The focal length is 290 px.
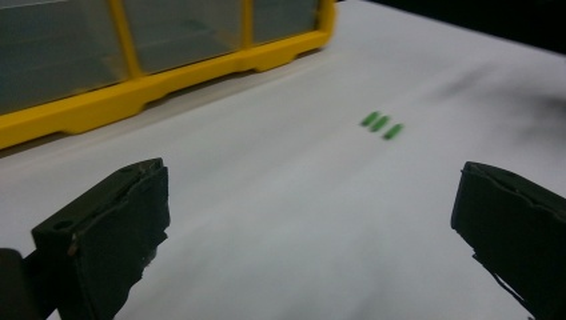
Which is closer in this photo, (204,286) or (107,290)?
(107,290)

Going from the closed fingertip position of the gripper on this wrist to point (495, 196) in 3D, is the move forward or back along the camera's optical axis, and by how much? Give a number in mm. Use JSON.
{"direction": "back", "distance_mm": 48}

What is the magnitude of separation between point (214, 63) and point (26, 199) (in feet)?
0.608

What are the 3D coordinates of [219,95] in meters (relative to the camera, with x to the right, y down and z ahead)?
(-0.061, -0.064, 0.285)

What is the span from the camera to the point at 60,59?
0.672 ft

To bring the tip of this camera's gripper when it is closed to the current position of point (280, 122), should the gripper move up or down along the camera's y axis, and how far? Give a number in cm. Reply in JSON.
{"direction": "up", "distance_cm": 4.0}

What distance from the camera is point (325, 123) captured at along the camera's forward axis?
0.862 ft

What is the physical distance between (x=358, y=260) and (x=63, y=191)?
0.187 metres

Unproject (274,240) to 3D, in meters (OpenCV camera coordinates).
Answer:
(-0.004, 0.047, 0.168)

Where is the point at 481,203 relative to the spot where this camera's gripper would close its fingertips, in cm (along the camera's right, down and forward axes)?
(3.7, 0.4, -4.4)

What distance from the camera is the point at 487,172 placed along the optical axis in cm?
6.9

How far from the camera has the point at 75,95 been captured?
0.224 metres

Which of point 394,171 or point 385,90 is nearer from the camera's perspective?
point 394,171

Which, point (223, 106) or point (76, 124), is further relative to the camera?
point (223, 106)

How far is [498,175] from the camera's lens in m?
0.067

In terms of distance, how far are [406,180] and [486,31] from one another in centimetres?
47.0

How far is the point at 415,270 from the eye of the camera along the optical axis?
0.162 metres

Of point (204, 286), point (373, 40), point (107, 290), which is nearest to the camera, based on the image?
point (107, 290)

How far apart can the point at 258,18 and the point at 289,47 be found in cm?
5.1

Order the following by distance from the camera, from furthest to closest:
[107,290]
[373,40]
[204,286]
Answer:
[373,40], [204,286], [107,290]

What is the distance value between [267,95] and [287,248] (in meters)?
0.173

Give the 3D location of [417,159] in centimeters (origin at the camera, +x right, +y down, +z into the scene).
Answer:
(11.1, 0.0, 23.5)

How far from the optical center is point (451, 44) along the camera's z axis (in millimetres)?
450

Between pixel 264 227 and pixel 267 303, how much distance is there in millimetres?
45

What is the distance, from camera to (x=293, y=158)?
0.735 feet

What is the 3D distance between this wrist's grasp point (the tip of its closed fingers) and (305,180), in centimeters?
9.5

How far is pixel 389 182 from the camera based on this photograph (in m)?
0.213
